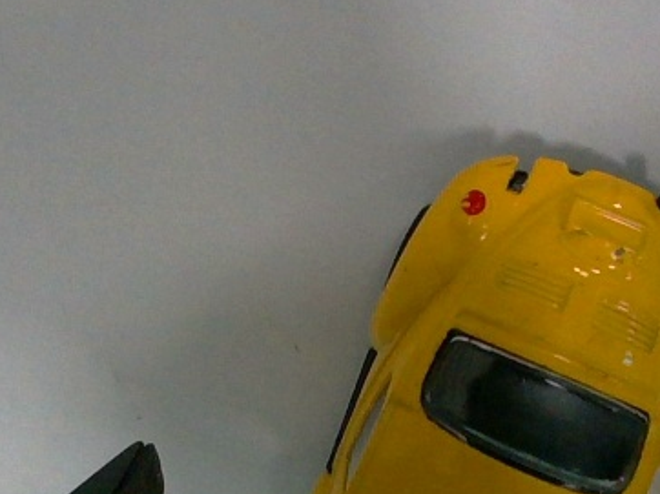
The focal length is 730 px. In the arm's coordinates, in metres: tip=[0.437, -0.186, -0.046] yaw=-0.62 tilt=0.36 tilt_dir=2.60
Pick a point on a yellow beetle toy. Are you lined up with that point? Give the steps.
Yellow beetle toy: at (524, 469)
Spot straight below the gripper: (440, 447)
Gap right in the image ≈ 0.012 m
Gap up in the image ≈ 0.011 m, after correcting for the viewing angle (in raw pixels, the point is below the landing spot)
Image right, in the arm's axes = (cos(yaw), sin(yaw)) = (cos(-0.62), sin(-0.62)) = (0.814, -0.581)
Image up, in the arm's axes = (-sin(yaw), cos(yaw)) = (0.581, 0.814)
Move = gap right × image right + gap up × image up = 0.012 × (0.814, -0.581) + 0.011 × (0.581, 0.814) = (0.016, 0.002) m
Target = tip + move = (0.437, -0.186) + (0.016, 0.002) = (0.453, -0.184) m
Length of the move = √(0.016² + 0.002²) = 0.016 m
Lined up (within 0.02 m)? 0.016 < 0.02, so yes
